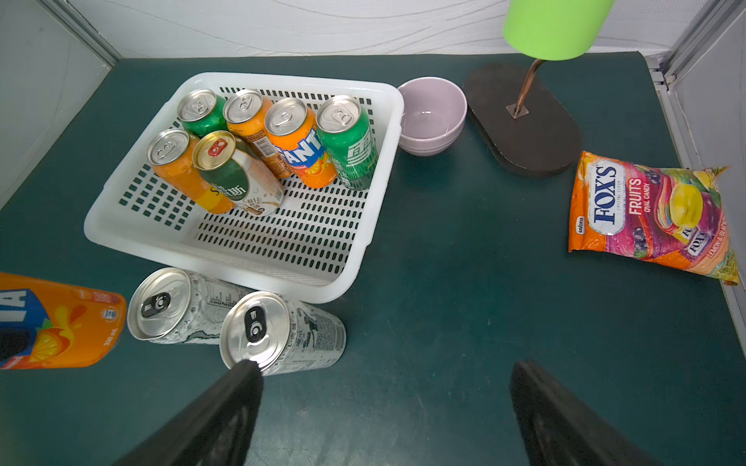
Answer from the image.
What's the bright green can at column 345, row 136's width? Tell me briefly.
Roughly 5.9 cm.
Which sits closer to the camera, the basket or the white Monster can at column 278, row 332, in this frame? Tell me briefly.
It looks like the white Monster can is nearer.
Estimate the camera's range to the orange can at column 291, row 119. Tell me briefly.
Maybe 31.8 cm.
